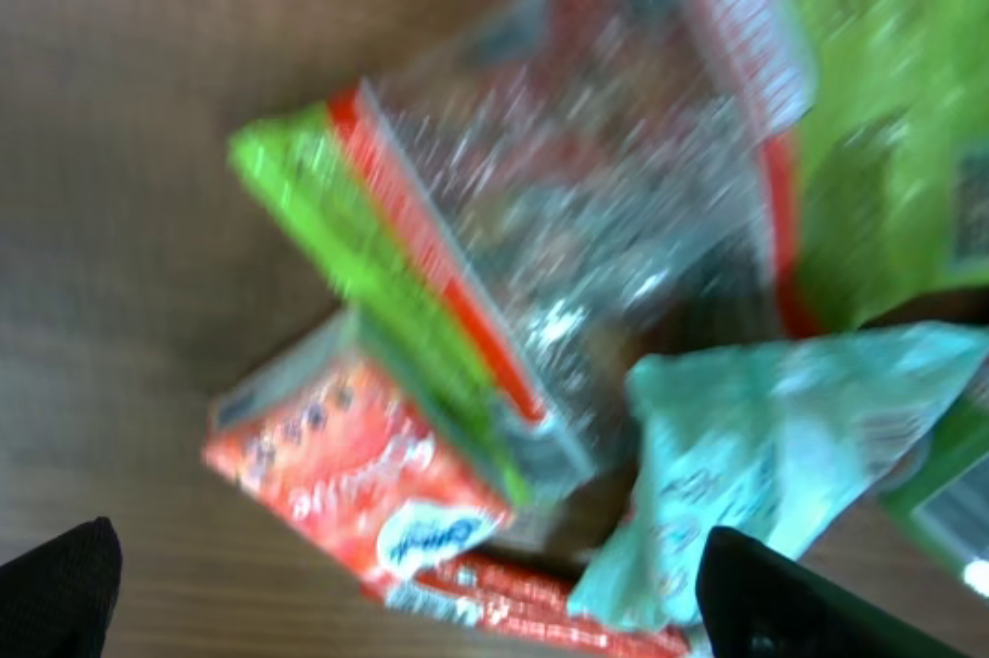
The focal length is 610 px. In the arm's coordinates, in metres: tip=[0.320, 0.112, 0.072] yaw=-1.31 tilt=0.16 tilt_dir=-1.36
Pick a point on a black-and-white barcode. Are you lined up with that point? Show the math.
Black-and-white barcode: at (411, 597)
Where the gripper would land: (371, 380)
Offset right in the image ≈ 0.014 m
Offset up in the image ≈ -0.101 m
Image right, in the arm's axes = (cos(yaw), sin(yaw)) = (cos(-1.31), sin(-1.31)) = (0.258, -0.966)
Image up, in the arm's axes = (-sin(yaw), cos(yaw)) = (0.966, 0.258)
Move = offset right × image right + offset up × image up = 0.014 × (0.258, -0.966) + (-0.101) × (0.966, 0.258) = (-0.094, -0.040) m
Goal = tip + move = (0.320, 0.112) + (-0.094, -0.040) = (0.226, 0.072) m
Distance to move = √((-0.094)² + (-0.040)²) = 0.102 m
Lined up (within 0.02 m)? 0.102 ≥ 0.02, so no
